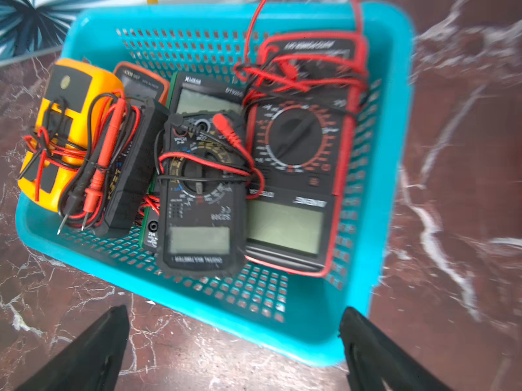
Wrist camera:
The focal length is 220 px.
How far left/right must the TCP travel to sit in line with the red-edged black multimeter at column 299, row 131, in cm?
5.5 centimetres right
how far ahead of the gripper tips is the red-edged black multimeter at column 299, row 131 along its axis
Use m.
0.118 metres
